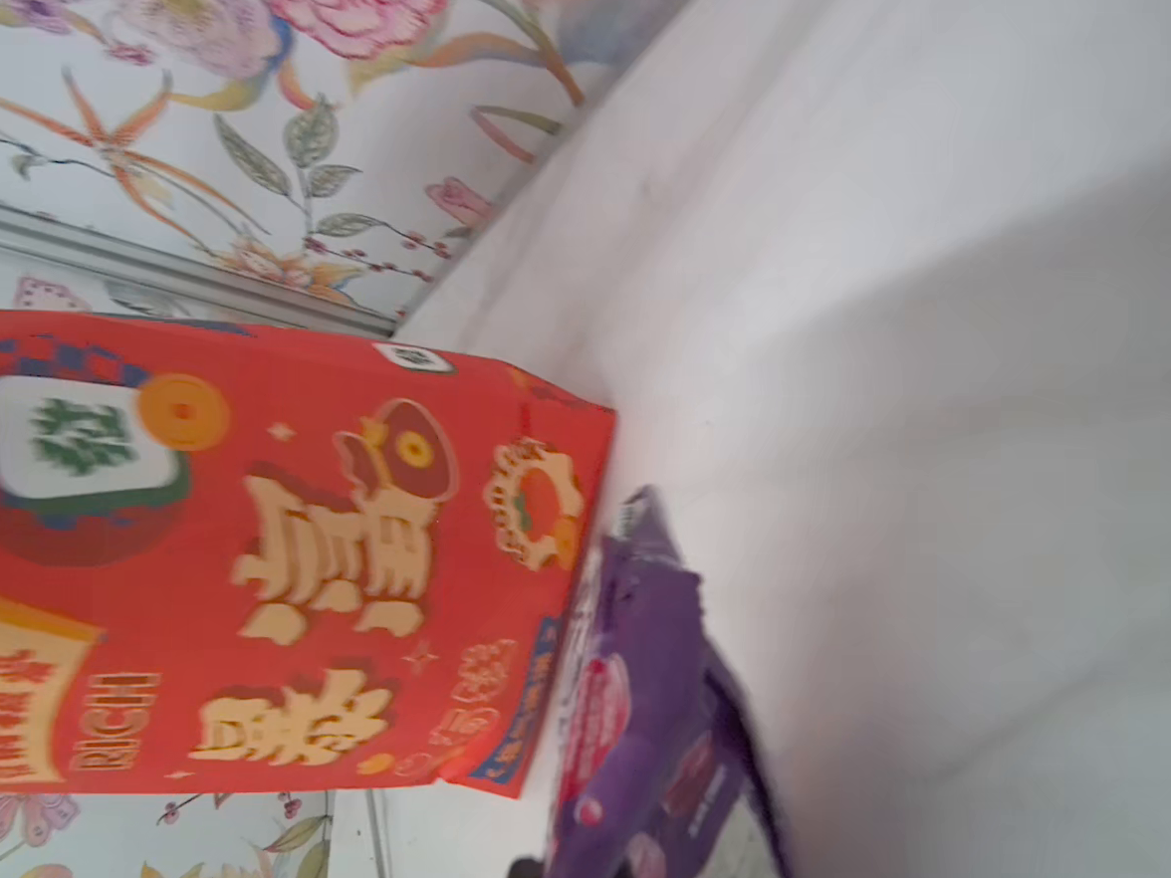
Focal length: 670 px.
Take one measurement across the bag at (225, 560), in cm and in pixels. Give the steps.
Real span ~ 16.9 cm
Edges: (212, 790), (240, 325)
Span in pixels = sqrt((240 - 212)**2 + (790 - 325)**2) = 466 px
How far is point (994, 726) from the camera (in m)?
0.169
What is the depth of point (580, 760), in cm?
8.7
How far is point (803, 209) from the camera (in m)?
0.247
